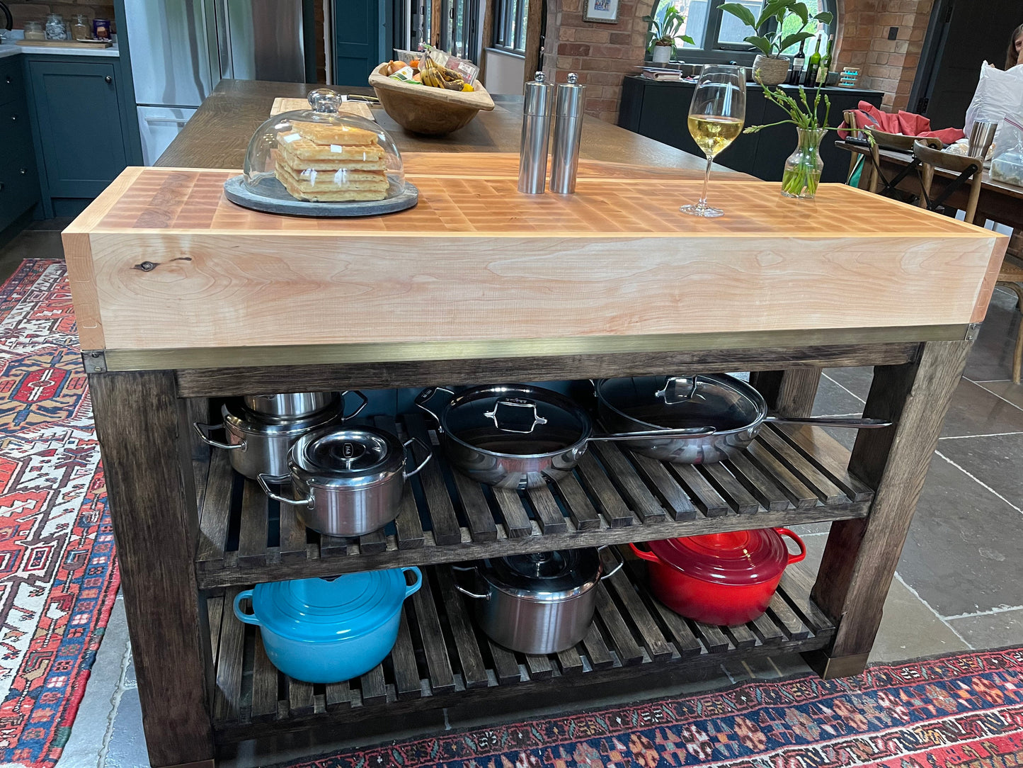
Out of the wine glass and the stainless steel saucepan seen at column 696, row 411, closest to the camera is the wine glass.
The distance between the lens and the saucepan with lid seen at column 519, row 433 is 6.4 feet.
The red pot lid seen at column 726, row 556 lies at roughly 6.7 feet from the camera.
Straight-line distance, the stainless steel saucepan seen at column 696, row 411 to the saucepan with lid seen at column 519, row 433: 1.2 feet.
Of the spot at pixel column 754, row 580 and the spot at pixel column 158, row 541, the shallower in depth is the spot at pixel column 158, row 541.
